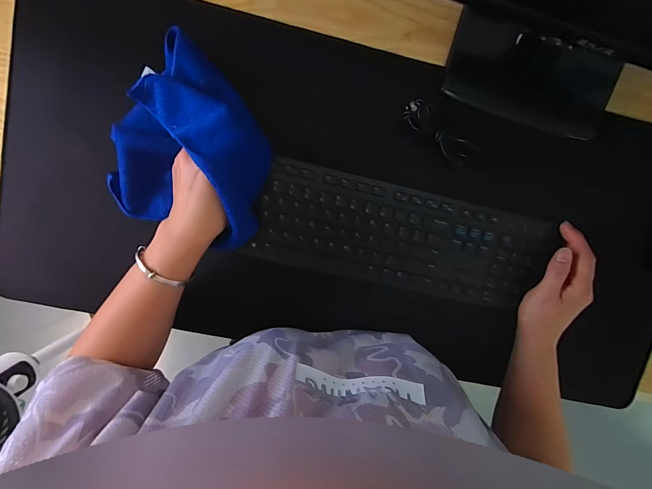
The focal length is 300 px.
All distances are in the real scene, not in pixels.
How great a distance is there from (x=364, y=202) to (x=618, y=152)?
54.7 cm

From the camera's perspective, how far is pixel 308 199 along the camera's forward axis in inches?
14.21

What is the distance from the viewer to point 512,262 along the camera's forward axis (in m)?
0.386

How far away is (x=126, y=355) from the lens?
30.8cm

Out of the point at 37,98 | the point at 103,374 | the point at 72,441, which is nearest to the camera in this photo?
the point at 72,441

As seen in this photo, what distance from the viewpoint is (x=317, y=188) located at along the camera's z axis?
359mm

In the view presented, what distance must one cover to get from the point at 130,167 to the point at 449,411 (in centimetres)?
42.0

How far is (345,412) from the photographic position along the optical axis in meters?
0.245

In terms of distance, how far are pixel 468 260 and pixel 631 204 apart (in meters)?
0.345

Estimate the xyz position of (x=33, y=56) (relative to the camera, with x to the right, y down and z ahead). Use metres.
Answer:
(-0.342, -0.220, 0.351)

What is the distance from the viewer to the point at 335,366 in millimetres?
294

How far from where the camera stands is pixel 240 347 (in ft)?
0.982

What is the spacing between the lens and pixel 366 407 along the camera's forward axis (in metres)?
0.249

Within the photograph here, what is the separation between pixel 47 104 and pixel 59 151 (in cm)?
5.4

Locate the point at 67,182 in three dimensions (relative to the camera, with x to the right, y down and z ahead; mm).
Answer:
(-333, -80, 387)

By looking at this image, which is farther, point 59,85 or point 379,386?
point 59,85

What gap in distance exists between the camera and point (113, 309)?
31.4cm

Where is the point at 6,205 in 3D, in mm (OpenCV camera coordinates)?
(-391, -47, 368)

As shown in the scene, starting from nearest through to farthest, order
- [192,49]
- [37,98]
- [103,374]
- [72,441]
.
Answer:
[72,441], [103,374], [192,49], [37,98]

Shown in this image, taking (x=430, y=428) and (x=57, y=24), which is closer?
(x=430, y=428)

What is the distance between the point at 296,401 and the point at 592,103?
1.633ft

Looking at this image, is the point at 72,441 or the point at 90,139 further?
the point at 90,139

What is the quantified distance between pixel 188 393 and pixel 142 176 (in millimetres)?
250
